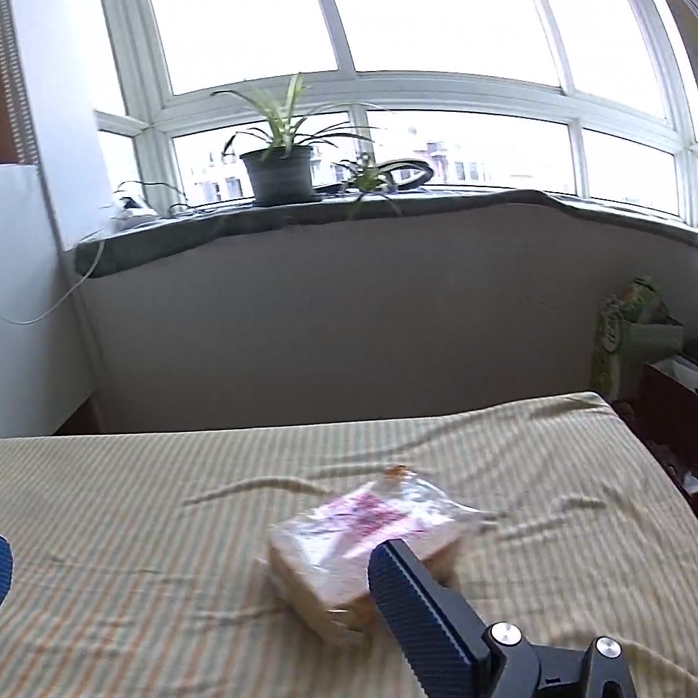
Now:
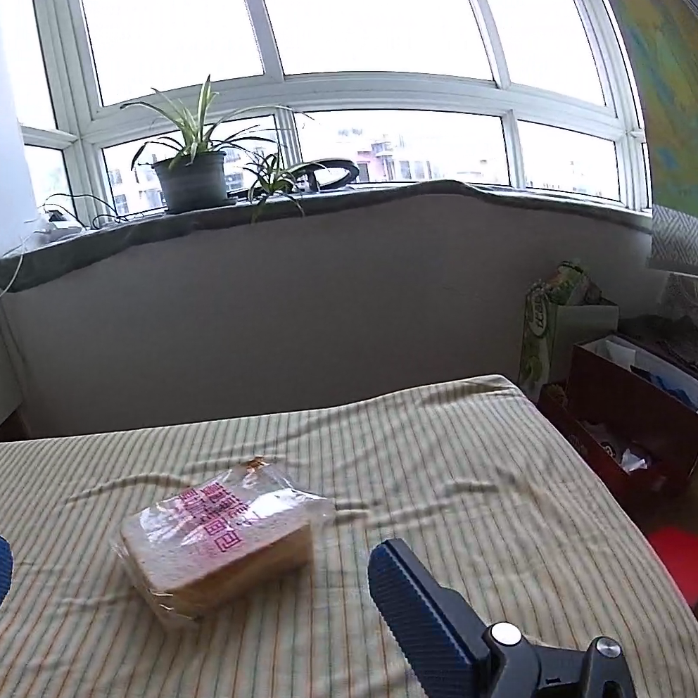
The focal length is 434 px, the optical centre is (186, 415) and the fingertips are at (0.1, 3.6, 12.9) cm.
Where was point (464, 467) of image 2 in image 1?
[574, 483]
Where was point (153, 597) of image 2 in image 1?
[323, 612]
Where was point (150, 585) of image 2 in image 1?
[317, 600]
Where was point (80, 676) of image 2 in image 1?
out of view
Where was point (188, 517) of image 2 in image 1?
[344, 527]
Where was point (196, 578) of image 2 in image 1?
[364, 592]
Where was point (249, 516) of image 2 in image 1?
[409, 527]
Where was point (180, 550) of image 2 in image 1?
[343, 562]
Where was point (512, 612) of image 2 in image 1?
[625, 623]
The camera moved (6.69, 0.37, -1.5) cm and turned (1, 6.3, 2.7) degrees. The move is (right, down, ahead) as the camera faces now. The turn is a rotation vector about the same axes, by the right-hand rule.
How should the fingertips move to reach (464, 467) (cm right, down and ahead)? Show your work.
Same point in image 1: (574, 483)
Lens distortion: too large to triangulate
Estimated depth ~ 27.4 cm
Right of the camera ~ 20.7 cm
Down from the camera ~ 3.9 cm
Offset = (right, down, depth) - fingertips = (20.7, 3.9, 27.4) - (0.1, 3.6, 12.9) = (20.6, 0.3, 14.5) cm
Is that point where the fingertips would close? no
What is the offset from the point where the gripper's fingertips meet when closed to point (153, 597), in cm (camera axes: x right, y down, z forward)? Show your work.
Same point in image 1: (323, 612)
Lens distortion: too large to triangulate
Estimated depth ~ 20.9 cm
Right of the camera ~ -1.7 cm
Down from the camera ~ 9.3 cm
Offset = (right, down, depth) - fingertips = (-1.7, 9.3, 20.9) - (0.1, 3.6, 12.9) = (-1.8, 5.7, 8.0) cm
Is that point where the fingertips would close? no
